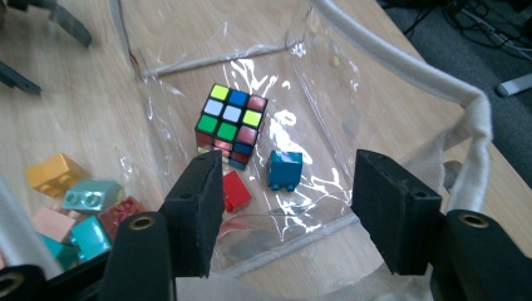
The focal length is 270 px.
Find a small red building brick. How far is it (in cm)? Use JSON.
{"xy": [236, 188], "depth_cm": 25.5}
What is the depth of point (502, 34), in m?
1.526
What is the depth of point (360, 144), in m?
0.329
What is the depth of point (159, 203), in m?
0.267
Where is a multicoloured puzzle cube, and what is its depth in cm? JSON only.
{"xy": [231, 123], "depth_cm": 25.0}
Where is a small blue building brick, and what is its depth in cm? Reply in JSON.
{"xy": [285, 169], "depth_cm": 27.2}
